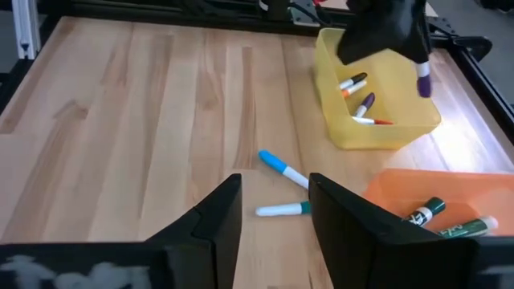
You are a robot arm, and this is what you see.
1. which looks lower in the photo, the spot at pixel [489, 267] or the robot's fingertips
The spot at pixel [489, 267]
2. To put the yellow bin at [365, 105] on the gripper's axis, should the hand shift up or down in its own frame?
Down
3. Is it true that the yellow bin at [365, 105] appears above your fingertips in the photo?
Yes
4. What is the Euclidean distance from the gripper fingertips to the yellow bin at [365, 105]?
Around 33 centimetres
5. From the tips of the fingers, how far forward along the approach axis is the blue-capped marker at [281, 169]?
Around 19 centimetres
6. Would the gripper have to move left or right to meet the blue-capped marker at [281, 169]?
Right
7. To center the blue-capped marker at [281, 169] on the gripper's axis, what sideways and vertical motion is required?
2 centimetres right; 9 centimetres down
